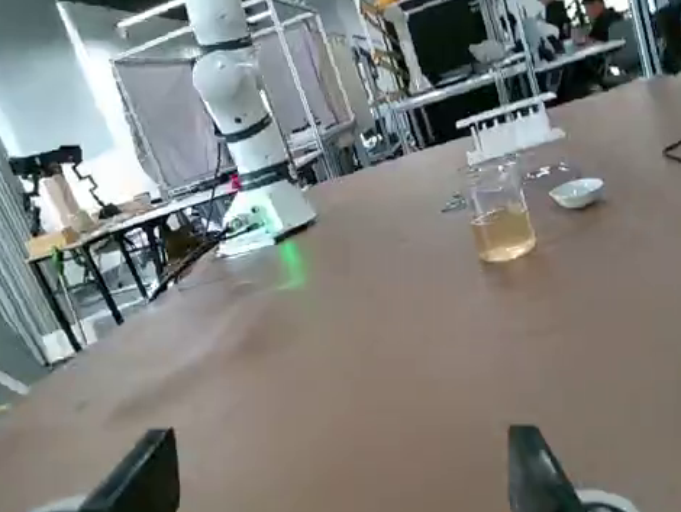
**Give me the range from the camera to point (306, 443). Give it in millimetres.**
approximately 434 mm

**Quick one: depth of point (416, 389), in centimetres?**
approximately 44.8 cm

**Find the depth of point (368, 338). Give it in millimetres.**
approximately 573 mm

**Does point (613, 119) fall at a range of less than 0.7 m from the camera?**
no

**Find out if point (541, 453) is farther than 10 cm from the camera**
yes

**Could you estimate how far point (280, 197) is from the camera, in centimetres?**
approximately 118.7 cm

